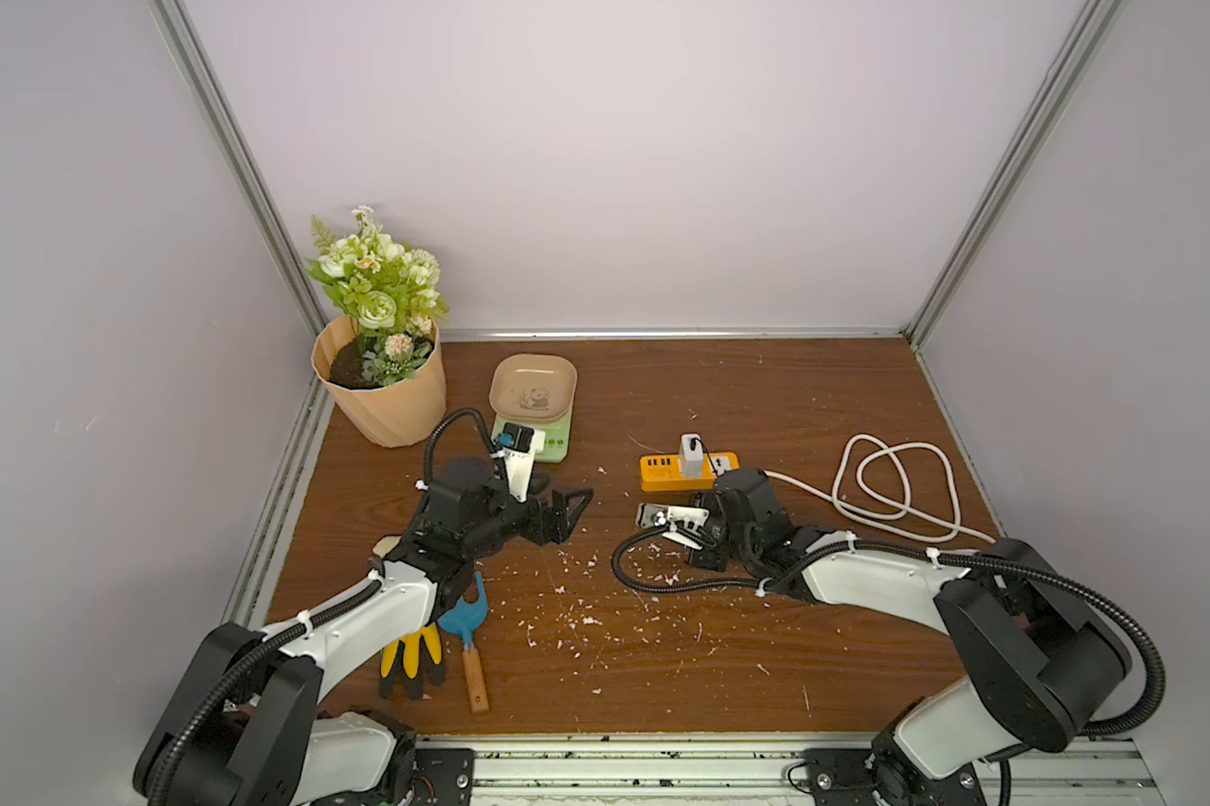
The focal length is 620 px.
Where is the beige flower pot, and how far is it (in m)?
(390, 382), 0.921 m
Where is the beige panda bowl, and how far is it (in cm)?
(524, 388), 110.3 cm
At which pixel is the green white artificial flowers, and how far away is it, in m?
(388, 293), 0.918 m
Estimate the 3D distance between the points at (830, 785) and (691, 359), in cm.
71.1
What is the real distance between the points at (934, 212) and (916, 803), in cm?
87.0
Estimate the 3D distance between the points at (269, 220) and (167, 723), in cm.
82.0
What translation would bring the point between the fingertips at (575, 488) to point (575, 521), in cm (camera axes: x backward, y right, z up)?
6.6, 0.1, -3.2
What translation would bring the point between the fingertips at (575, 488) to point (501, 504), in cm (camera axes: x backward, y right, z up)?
9.2, -8.8, -0.5
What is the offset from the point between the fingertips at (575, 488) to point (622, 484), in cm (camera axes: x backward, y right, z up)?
-16.9, 7.4, -2.1
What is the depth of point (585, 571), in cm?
92.3
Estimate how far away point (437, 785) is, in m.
0.746
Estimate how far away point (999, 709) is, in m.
0.474
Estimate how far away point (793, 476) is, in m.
1.012
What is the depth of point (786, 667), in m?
0.835
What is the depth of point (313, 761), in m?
0.520
